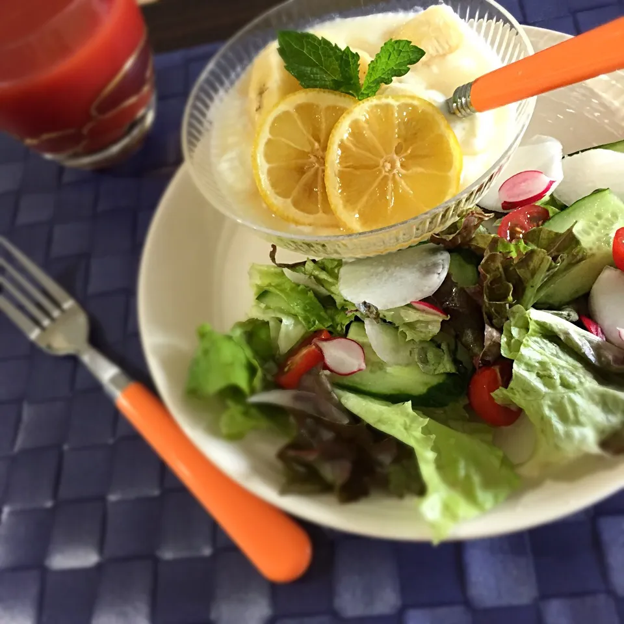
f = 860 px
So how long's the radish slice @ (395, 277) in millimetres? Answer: about 44 mm
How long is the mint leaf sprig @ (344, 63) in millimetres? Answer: about 50 mm
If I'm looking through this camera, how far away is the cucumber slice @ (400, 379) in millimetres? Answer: about 333 mm
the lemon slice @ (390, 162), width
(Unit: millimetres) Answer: about 51 mm
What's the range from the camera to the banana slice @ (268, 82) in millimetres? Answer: about 337 mm
